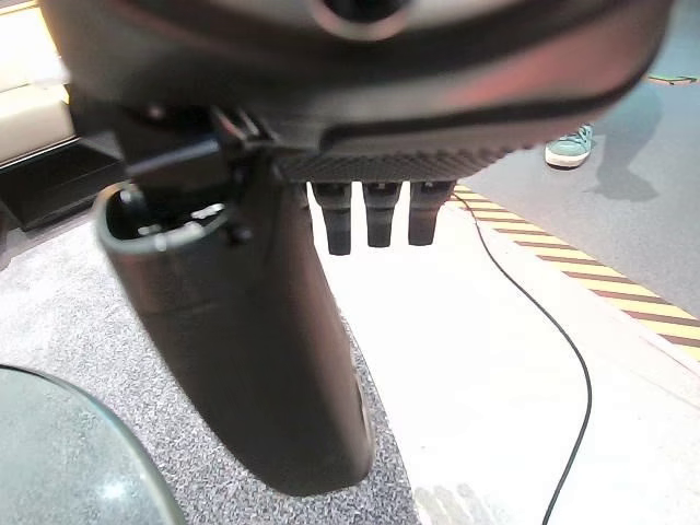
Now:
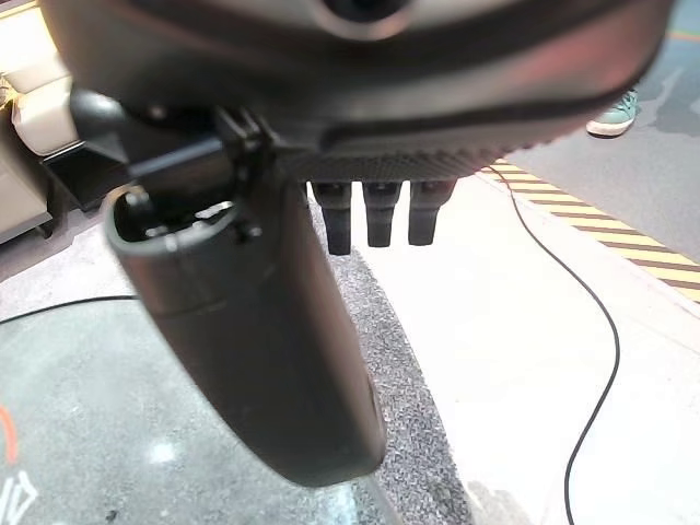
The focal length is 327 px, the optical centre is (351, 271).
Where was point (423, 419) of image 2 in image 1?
[386, 470]
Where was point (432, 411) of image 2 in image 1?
[396, 461]
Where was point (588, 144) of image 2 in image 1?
[548, 175]
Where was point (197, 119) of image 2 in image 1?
on the gripper
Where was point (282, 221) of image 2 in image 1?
on the gripper
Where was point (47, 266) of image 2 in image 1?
out of view
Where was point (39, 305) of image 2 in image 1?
out of view
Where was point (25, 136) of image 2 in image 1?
out of view
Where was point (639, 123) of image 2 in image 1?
[594, 155]
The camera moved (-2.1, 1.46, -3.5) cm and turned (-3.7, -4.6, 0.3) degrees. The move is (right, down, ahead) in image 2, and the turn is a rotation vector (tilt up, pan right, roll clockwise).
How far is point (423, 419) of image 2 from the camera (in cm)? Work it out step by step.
In image 1: (386, 470)
Lens distortion: small
Without the rotation = (386, 470) rotated by (3.7, 4.6, -0.3) degrees = (412, 444)
Disparity in y = 444 - 419 = 25 px
Pixels from centre = 444 - 271 = 173 px
Depth = (focal length · move down - pixels from centre · move ahead) / disparity = (327 · 1.46 - 173 · (-3.5)) / 25 = (477.42 - (-605.5)) / 25 = 1082.92 / 25 = 43.3 cm
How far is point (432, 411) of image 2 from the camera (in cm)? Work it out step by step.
In image 1: (396, 461)
Lens distortion: small
Without the rotation = (396, 461) rotated by (3.7, 4.6, -0.3) degrees = (422, 436)
Disparity in y = 436 - 411 = 25 px
Pixels from centre = 436 - 271 = 165 px
Depth = (focal length · move down - pixels from centre · move ahead) / disparity = (327 · 1.46 - 165 · (-3.5)) / 25 = (477.42 - (-577.5)) / 25 = 1054.92 / 25 = 42.2 cm
